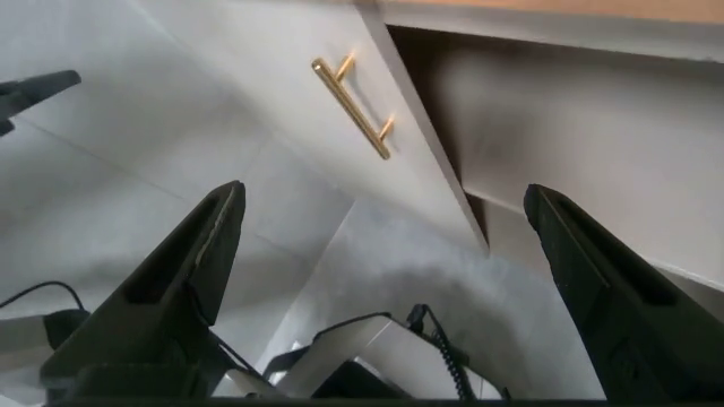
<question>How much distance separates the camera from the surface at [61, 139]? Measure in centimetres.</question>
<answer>49.9</answer>
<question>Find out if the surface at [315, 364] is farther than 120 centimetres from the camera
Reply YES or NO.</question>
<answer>NO</answer>
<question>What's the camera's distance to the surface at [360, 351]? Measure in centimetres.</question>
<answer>66.8</answer>
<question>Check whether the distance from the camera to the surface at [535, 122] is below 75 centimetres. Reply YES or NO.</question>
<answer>YES</answer>
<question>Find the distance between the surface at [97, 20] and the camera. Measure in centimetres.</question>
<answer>46.5</answer>
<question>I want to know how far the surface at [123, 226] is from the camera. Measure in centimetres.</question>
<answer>61.8</answer>
